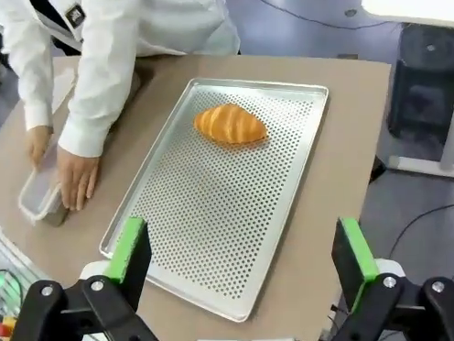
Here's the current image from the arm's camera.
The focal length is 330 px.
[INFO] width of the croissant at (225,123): 3 in.
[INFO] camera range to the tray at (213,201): 21 in.
